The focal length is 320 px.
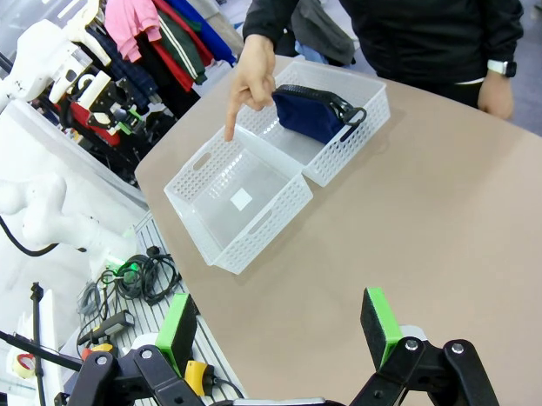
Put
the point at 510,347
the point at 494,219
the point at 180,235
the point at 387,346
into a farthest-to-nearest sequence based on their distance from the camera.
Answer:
1. the point at 180,235
2. the point at 494,219
3. the point at 510,347
4. the point at 387,346

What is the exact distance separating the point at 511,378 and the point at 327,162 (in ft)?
1.38

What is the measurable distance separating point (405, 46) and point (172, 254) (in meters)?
0.68

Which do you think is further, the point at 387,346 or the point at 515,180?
the point at 515,180

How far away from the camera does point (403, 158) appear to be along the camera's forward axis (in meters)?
0.49

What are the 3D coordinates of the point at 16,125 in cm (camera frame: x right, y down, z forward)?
(-143.7, -44.5, 133.1)

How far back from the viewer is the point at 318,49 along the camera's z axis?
197.7 cm

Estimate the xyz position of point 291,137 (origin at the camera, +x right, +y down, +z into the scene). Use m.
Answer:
(0.045, -0.140, 0.668)

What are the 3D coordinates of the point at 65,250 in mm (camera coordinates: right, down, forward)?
(-1280, 292, 1663)

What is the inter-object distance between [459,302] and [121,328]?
2.821 feet

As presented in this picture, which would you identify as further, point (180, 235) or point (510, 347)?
point (180, 235)

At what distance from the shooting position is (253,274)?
20.76 inches

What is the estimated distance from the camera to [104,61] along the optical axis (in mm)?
1629

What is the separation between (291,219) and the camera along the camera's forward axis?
54.4 cm

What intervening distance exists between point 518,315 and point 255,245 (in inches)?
16.18

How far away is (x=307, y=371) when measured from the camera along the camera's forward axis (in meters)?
0.39

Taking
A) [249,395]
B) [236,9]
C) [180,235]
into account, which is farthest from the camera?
[236,9]

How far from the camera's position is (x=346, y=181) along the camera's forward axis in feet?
1.73

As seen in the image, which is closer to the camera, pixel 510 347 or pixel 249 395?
pixel 510 347

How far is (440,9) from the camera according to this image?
44.8cm

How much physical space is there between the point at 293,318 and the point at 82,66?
0.62m

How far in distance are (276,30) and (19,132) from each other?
167.8cm

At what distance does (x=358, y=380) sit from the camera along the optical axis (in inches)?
13.59
